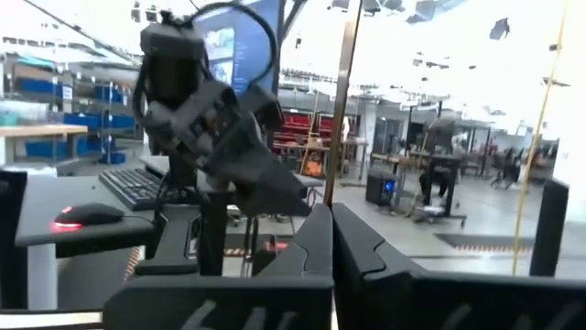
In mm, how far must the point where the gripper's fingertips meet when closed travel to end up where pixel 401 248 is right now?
3198

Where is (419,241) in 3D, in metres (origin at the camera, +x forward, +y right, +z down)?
(3.222, 1.357, 0.812)

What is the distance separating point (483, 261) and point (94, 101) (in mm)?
5047

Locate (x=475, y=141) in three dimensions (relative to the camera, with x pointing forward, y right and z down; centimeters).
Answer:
(440.0, 270.1, -39.2)

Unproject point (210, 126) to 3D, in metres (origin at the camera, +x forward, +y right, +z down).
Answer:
(0.317, -0.093, -0.044)

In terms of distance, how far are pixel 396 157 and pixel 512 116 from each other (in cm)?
168.7

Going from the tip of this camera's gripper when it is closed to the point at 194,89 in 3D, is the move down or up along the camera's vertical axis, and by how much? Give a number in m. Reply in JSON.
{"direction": "up", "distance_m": 0.102}

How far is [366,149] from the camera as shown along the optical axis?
4430 millimetres

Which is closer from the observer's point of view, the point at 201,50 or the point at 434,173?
the point at 201,50

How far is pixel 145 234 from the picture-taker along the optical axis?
0.640 meters

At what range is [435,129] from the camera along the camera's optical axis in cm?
407.8

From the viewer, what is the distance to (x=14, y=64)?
340.0cm

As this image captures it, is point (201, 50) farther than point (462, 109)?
No

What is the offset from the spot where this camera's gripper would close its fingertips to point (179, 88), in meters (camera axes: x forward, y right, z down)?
(0.201, -0.134, -0.102)

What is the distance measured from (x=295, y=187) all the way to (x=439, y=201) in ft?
13.950

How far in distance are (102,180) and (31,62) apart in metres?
3.886

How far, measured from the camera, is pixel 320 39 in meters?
3.692

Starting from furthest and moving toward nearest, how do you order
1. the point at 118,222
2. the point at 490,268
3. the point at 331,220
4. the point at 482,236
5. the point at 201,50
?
1. the point at 482,236
2. the point at 490,268
3. the point at 118,222
4. the point at 201,50
5. the point at 331,220

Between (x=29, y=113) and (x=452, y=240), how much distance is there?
154.38 inches

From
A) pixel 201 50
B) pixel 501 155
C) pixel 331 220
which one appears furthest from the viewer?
pixel 501 155

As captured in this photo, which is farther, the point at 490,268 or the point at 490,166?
the point at 490,166

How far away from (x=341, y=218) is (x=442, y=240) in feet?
11.998

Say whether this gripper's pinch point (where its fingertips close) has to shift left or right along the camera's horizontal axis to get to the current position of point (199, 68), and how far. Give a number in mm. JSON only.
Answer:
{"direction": "left", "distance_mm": 115}

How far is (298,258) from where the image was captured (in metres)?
0.065

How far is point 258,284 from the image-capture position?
1.35 inches

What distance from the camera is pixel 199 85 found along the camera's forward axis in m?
0.314

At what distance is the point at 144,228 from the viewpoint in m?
0.639
